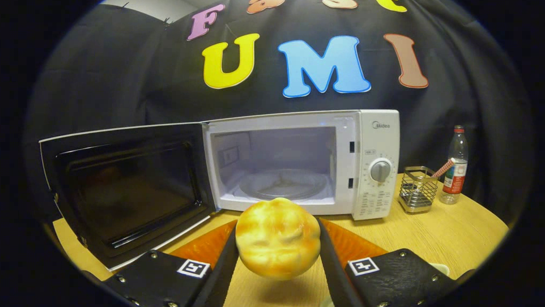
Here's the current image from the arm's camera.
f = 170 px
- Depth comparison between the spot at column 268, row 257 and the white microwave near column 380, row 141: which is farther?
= white microwave near column 380, row 141
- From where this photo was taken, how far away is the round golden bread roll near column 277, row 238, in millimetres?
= 100
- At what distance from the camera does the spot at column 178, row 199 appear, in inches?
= 11.2
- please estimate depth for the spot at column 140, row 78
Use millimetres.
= 753
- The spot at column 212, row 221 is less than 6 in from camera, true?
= Nope
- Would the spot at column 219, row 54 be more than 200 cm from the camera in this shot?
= Nope
